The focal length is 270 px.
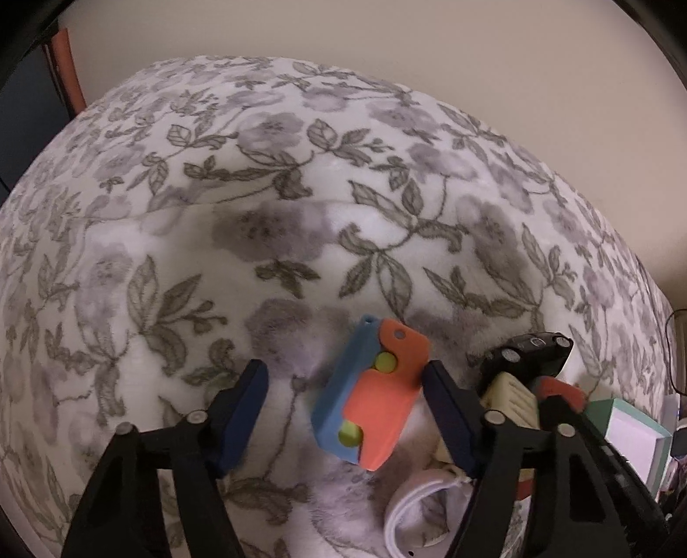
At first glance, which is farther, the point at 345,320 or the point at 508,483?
the point at 345,320

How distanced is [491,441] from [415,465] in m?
0.075

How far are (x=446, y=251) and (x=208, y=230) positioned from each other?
156mm

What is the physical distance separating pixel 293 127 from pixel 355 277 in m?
0.158

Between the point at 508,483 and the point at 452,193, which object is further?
the point at 452,193

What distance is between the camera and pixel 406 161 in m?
0.208

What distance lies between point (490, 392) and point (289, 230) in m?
0.144

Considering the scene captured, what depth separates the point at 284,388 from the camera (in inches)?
4.91

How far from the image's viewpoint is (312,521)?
95 millimetres

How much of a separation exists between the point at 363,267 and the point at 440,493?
14.2cm

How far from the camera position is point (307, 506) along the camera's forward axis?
0.098 m

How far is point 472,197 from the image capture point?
0.657 ft

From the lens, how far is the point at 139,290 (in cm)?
13.5

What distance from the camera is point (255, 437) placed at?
4.40 inches

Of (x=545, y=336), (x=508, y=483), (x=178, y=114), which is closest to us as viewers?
(x=508, y=483)

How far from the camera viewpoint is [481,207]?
0.646 feet

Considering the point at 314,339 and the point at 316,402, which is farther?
the point at 314,339

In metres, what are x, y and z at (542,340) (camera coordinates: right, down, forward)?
(0.123, 0.036, 0.129)

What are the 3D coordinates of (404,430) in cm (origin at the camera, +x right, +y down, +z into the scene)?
(3.2, 7.9, 12.2)

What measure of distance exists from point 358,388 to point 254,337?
0.061 meters

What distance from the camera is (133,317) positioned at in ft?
0.418

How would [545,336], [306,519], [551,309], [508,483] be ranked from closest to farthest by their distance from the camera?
[508,483] < [306,519] < [545,336] < [551,309]

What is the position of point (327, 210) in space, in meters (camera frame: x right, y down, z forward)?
(-0.011, -0.045, 0.170)
